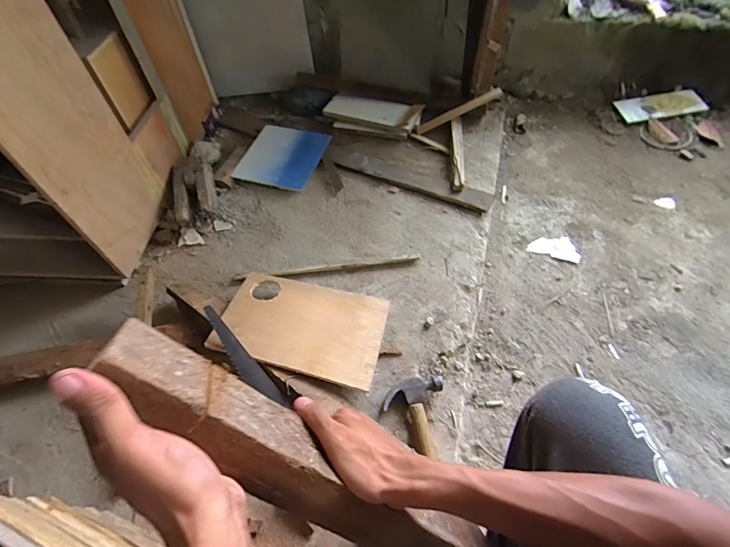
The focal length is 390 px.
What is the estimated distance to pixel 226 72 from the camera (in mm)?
1293

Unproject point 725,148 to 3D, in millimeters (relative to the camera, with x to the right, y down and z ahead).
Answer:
(1096, -380, 1185)

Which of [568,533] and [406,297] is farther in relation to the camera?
[406,297]

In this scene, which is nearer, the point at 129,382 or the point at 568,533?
the point at 129,382

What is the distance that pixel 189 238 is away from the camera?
1.016 meters

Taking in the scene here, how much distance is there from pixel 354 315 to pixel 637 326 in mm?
637

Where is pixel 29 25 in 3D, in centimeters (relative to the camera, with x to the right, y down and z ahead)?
(-56.5, -41.8, 65.6)

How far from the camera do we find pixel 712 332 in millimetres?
850

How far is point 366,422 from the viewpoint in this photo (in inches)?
13.45

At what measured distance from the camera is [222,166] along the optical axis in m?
1.139

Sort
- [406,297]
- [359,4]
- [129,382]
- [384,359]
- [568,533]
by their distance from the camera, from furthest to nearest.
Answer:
[359,4] → [406,297] → [384,359] → [568,533] → [129,382]

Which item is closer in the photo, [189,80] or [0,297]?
[0,297]

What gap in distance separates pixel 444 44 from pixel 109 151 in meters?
1.043

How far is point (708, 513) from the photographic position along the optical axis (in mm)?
269

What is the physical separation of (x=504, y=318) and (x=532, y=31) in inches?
38.43

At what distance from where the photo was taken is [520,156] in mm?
1218

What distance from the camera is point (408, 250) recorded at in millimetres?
973

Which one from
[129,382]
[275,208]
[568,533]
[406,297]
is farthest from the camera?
[275,208]

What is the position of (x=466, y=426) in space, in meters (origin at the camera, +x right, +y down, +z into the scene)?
(0.198, 0.297, 0.757)

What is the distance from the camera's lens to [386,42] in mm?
1249

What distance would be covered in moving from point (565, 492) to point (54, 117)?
944 millimetres

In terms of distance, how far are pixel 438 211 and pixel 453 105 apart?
39.8cm

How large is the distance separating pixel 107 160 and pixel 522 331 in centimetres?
98.6
